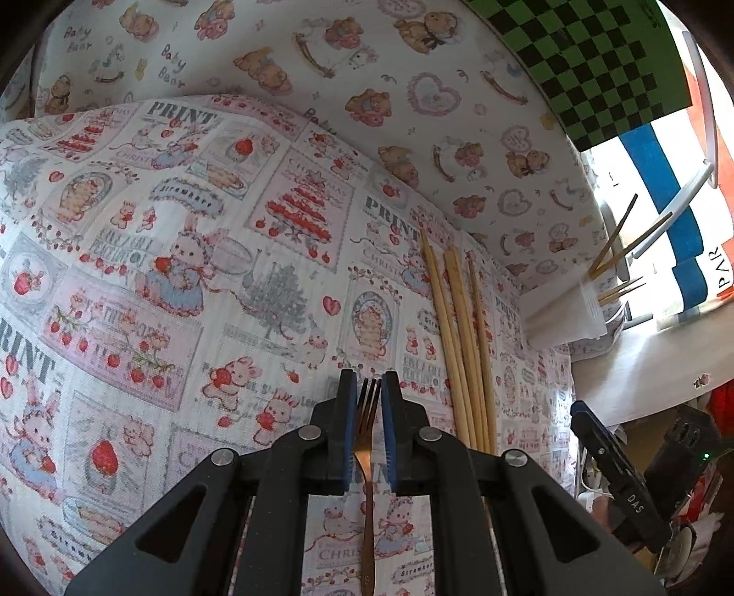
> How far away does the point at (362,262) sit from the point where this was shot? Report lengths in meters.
0.164m
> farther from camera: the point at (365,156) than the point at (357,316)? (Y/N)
Y
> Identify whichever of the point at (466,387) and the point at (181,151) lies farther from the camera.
the point at (466,387)
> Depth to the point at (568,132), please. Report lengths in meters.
0.129m
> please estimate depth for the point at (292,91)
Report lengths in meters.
0.147m
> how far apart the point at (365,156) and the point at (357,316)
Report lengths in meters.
0.132m
